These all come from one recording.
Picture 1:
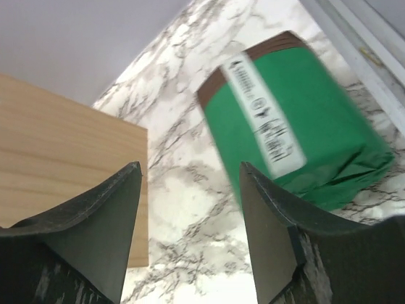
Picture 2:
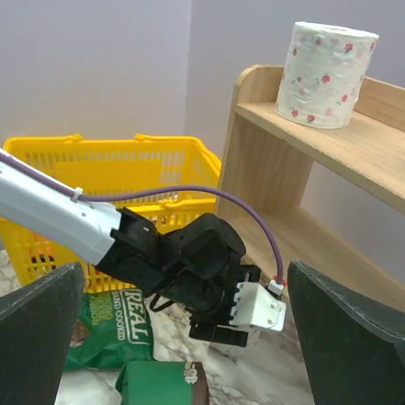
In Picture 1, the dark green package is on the right.
